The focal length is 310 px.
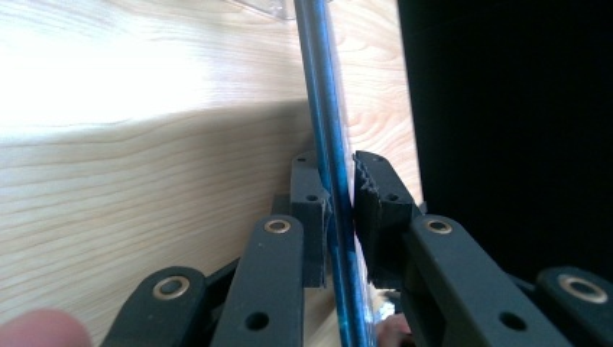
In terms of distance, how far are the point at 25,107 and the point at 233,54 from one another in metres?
0.141

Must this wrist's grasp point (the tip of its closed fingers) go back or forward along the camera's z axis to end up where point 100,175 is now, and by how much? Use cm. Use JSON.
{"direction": "forward", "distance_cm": 5.6}

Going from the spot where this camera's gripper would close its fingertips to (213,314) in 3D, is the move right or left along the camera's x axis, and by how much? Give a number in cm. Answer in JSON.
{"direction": "left", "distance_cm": 2.8}

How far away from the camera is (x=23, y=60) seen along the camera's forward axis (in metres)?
0.146

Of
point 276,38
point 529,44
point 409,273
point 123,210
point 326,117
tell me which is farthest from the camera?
point 529,44

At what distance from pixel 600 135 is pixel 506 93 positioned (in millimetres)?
227

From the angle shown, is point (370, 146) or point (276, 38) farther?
point (370, 146)

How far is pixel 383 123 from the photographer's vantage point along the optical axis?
18.67 inches

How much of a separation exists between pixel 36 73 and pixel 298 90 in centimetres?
20.5

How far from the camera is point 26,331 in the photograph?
0.462ft

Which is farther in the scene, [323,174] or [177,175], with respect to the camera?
[177,175]

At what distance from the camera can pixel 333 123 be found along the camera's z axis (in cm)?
10.2

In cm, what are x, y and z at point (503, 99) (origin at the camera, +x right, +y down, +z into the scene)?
(53.7, -20.4, 84.8)

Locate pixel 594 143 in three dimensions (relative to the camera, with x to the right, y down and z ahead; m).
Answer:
(0.660, -0.069, 0.713)

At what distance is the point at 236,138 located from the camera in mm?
245

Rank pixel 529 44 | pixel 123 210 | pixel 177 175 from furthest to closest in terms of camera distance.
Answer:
1. pixel 529 44
2. pixel 177 175
3. pixel 123 210

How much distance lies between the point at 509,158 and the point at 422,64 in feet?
1.357

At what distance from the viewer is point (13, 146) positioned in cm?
14.1

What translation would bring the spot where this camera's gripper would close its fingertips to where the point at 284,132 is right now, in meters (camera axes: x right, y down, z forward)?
(-0.031, -0.040, 0.178)

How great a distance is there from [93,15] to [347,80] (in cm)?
28.2

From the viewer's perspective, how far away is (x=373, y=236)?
0.085 metres

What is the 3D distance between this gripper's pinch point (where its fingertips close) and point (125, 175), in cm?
13.1

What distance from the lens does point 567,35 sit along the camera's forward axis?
76.1cm

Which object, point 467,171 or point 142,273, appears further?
point 467,171

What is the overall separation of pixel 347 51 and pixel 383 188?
35.2cm

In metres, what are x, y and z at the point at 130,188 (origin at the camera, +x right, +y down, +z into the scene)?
(-0.101, 0.009, 0.180)

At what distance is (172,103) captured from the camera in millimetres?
204
